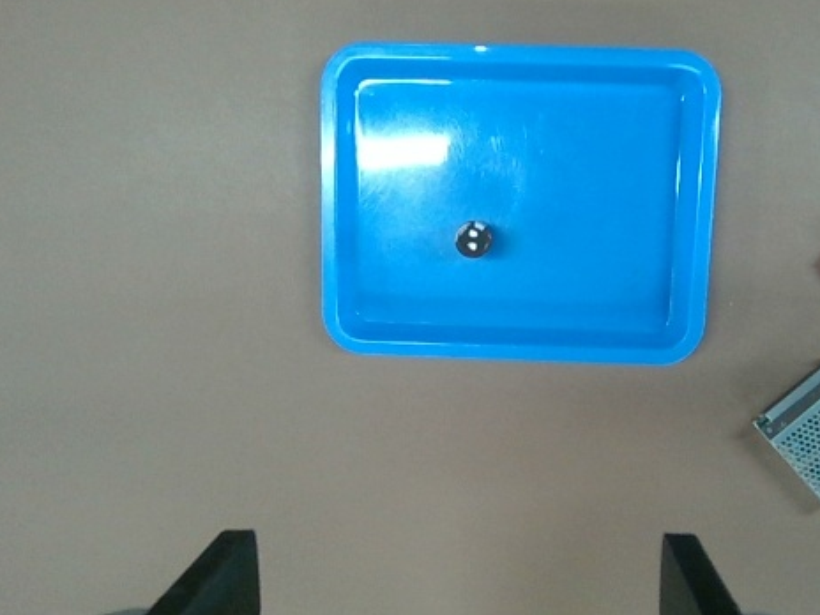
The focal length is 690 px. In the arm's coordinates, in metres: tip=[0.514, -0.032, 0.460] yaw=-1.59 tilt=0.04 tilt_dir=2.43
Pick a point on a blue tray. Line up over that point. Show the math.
Blue tray: pixel (515, 347)
Going straight down, the gripper lands at: (503, 322)
Error right in the picture ~ 0.010 m
Error up in the picture ~ -0.019 m
Picture right, in the arm's axes = (cos(yaw), sin(yaw)) = (cos(-1.59), sin(-1.59)) = (-0.019, -1.000)
Picture up, in the arm's axes = (-sin(yaw), cos(yaw)) = (1.000, -0.019)
Move = error right * picture right + error up * picture up = 0.010 * (-0.019, -1.000) + (-0.019) * (1.000, -0.019) = (-0.019, -0.010) m
Target = tip + move = (0.514, -0.032) + (-0.019, -0.010) = (0.495, -0.042) m
Distance to move = sqrt((-0.019)**2 + (-0.010)**2) = 0.021 m
Lined up already (within 0.02 m)? 0.021 >= 0.02, so no
